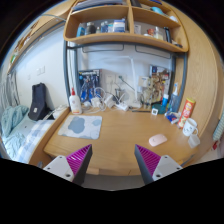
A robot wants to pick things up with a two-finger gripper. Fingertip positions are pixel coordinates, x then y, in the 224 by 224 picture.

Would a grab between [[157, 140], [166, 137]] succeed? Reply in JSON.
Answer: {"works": false, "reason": "finger_hits_object"}

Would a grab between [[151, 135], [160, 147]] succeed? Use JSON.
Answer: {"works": true}

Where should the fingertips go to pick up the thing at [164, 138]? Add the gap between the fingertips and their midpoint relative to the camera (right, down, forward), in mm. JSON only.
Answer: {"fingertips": [[154, 134], [163, 145]], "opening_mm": 89, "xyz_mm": [250, 153, 404]}

